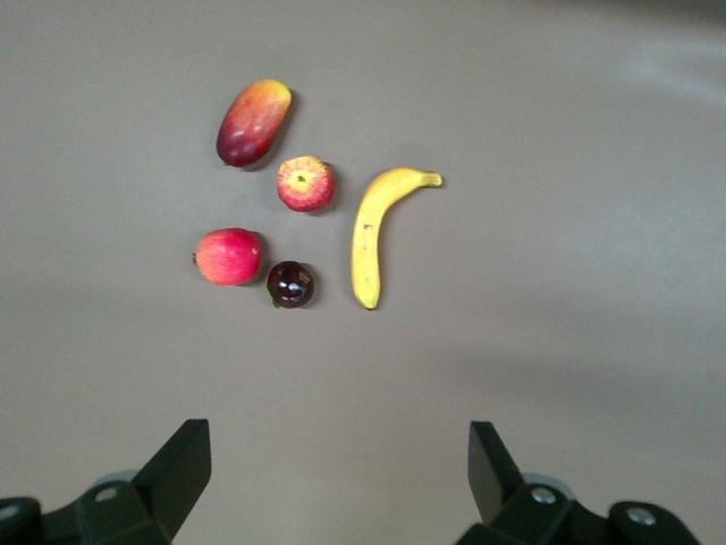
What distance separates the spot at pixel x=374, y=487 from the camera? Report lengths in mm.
608 mm

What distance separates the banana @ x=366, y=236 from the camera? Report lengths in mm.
544 mm

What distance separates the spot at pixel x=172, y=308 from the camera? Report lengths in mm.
617 mm

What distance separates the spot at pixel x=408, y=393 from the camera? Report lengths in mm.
592 mm

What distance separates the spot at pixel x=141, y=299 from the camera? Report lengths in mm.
621 mm

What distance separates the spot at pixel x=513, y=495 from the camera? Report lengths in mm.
110 mm

